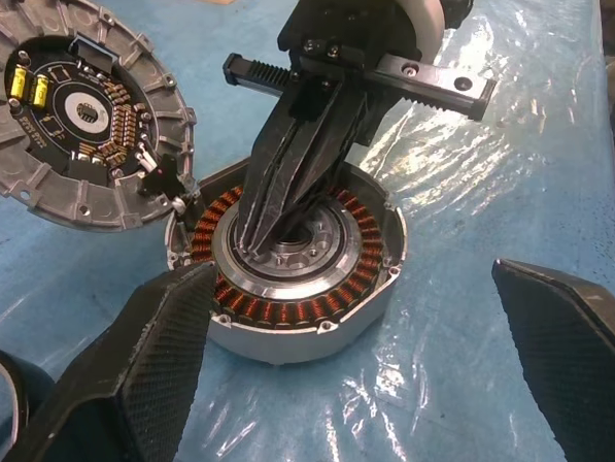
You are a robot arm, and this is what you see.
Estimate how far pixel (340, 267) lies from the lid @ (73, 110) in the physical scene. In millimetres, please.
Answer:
111 millimetres
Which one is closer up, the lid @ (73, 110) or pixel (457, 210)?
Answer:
the lid @ (73, 110)
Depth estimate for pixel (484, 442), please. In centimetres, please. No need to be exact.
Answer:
13 centimetres
